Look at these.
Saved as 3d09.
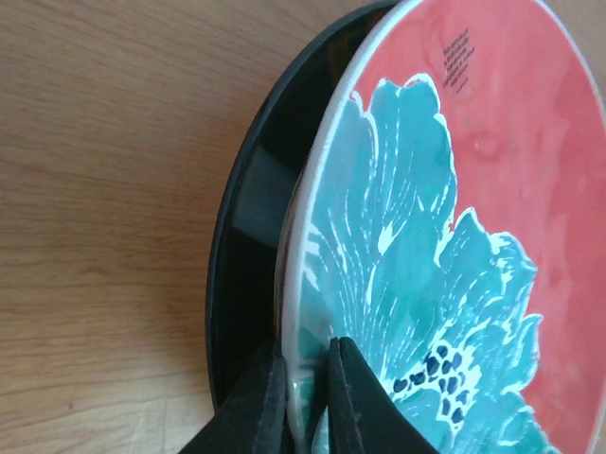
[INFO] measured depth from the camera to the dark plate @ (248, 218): 96 mm
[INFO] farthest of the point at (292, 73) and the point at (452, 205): the point at (452, 205)
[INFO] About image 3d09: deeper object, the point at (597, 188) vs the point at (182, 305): the point at (597, 188)
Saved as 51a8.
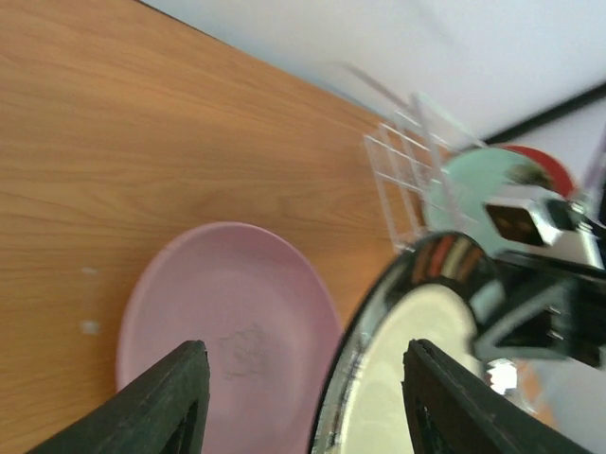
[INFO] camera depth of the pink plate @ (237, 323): 289 mm
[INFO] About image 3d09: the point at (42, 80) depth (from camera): 107 mm
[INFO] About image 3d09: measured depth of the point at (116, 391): 118 mm
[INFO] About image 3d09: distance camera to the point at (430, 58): 117 mm
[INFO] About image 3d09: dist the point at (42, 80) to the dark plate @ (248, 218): 75 mm
